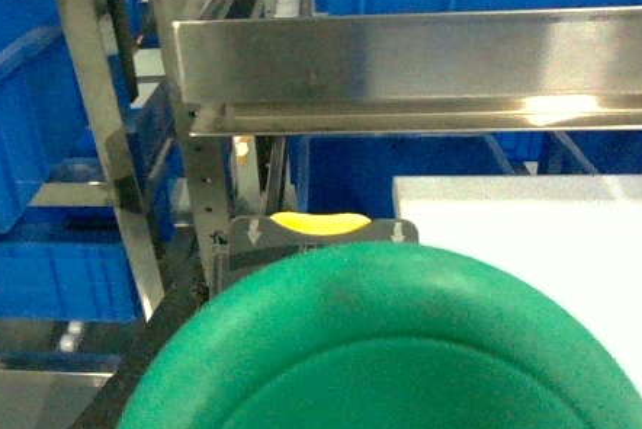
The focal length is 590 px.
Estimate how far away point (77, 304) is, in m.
0.951
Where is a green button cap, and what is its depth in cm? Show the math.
Pixel: (395, 365)
Edges: (153, 361), (615, 361)
Apparent size = 615 − 153 = 462 px
True size ≈ 6.3 cm
Depth = focal length × true size / apparent size = 590 × 6.3 / 462 = 8.0 cm
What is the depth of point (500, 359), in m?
0.087
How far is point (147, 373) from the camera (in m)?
0.084
